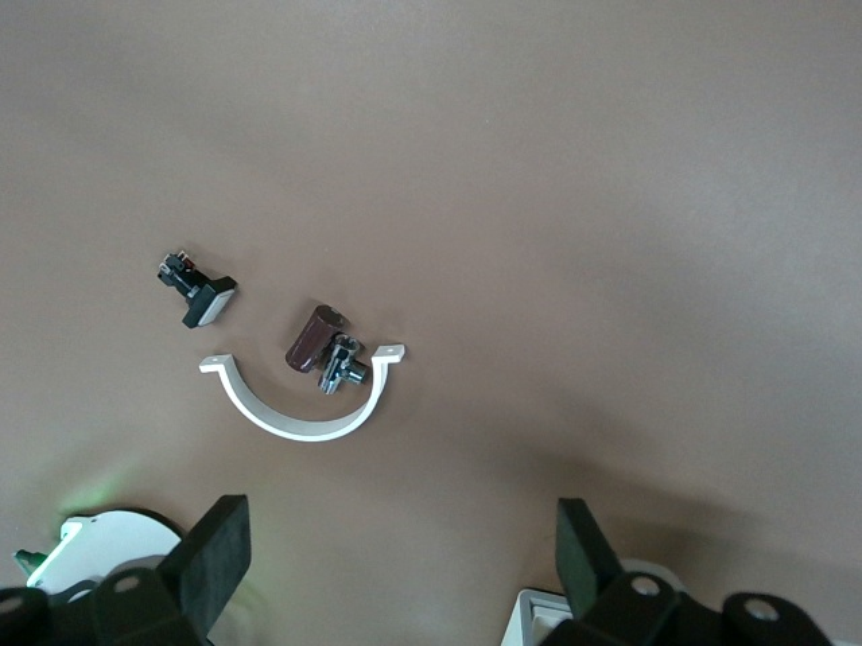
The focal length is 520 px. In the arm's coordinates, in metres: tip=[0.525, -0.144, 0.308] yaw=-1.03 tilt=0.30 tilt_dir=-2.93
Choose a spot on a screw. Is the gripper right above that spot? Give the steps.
Screw: pixel (758, 608)
Spot straight below the gripper: (457, 269)
Offset right in the picture ≈ 0.075 m
Offset up in the picture ≈ 0.034 m, after correcting for the viewing angle (in raw pixels, the point is below the landing spot)
Picture right, in the arm's axes = (cos(yaw), sin(yaw)) = (cos(-1.03), sin(-1.03)) = (0.515, -0.857)
Picture up, in the arm's axes = (-sin(yaw), cos(yaw)) = (0.857, 0.515)
Move = offset right × picture right + offset up × picture up = 0.075 × (0.515, -0.857) + 0.034 × (0.857, 0.515) = (0.068, -0.047) m
Target = tip + move = (0.525, -0.144) + (0.068, -0.047) = (0.593, -0.191) m
Length of the move = √(0.068² + (-0.047)²) = 0.083 m
Lined up (within 0.02 m)? 0.083 ≥ 0.02, so no
